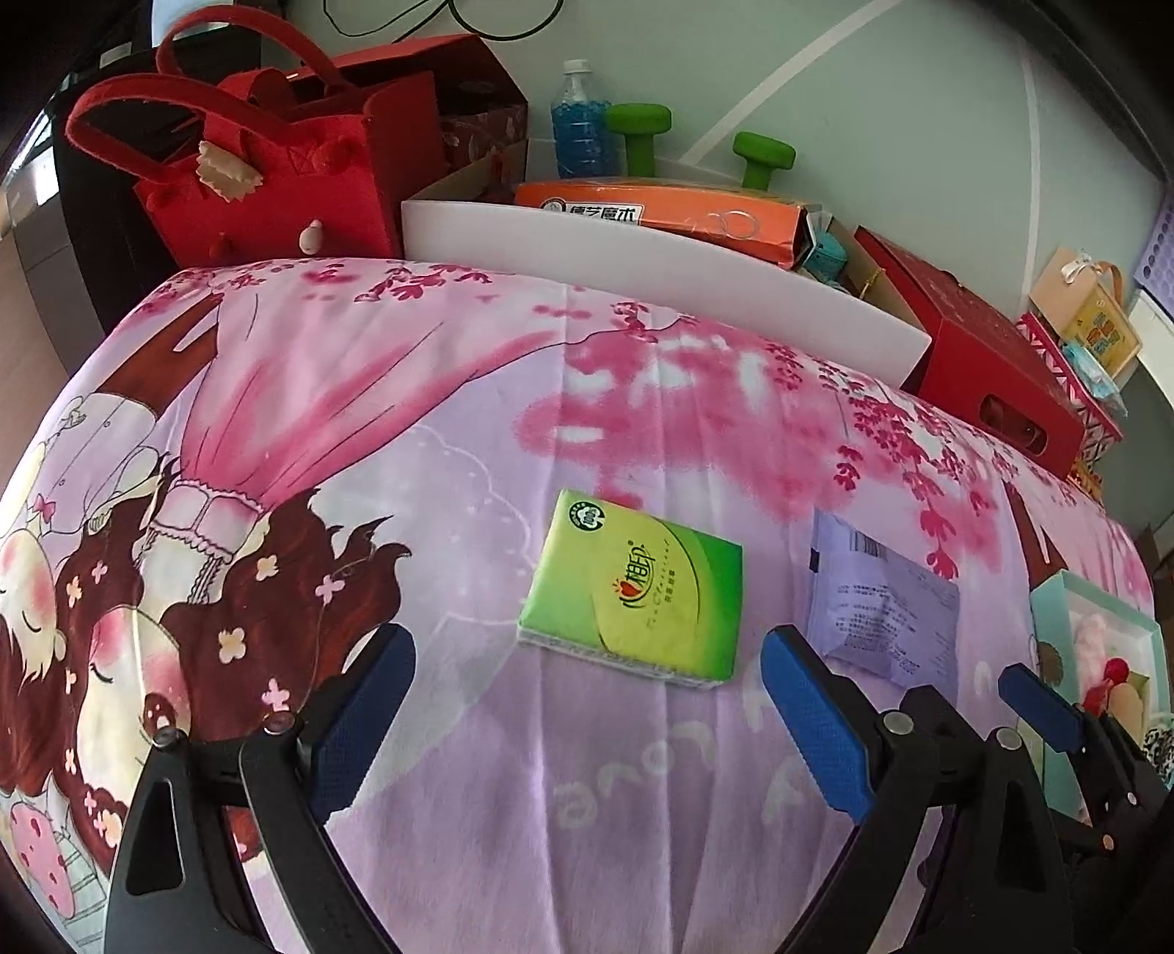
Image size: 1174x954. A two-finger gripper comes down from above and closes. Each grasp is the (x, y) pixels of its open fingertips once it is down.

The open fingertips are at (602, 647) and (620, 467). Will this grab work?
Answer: No

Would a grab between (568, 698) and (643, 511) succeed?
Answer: Yes

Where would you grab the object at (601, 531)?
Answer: [[577, 705], [674, 517]]

